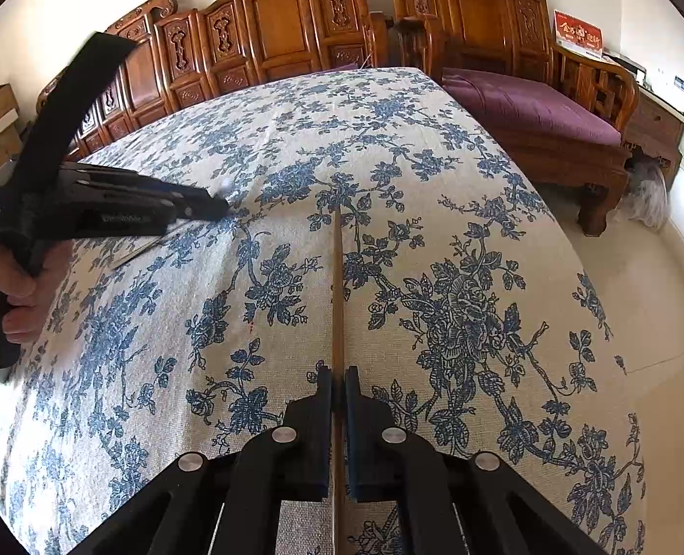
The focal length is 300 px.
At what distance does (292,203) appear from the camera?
8.56 inches

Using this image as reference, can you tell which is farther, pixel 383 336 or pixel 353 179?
pixel 353 179

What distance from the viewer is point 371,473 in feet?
0.21

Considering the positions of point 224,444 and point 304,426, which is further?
point 224,444

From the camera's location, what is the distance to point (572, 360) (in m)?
0.12

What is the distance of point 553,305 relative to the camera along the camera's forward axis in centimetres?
13.6

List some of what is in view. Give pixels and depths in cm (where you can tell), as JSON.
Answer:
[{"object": "brown wooden chopstick", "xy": [338, 286], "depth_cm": 15.8}, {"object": "pale floor", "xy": [655, 292]}, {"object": "purple-cushioned bench", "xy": [528, 102], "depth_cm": 58.6}]

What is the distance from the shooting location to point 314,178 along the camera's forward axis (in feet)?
0.77

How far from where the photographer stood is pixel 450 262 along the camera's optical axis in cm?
16.3

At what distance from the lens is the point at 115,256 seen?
8.66 inches

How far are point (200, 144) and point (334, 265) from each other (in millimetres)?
318

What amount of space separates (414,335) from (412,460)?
0.08m

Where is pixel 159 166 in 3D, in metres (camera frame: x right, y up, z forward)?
(-0.242, 0.154, 0.327)

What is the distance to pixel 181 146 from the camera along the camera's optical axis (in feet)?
1.21

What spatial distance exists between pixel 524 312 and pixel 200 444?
17.6cm

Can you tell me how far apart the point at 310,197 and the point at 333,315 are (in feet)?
0.35

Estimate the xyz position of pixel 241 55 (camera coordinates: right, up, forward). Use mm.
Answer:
(-411, 949, 950)

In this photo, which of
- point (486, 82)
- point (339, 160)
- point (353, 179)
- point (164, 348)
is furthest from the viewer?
point (486, 82)
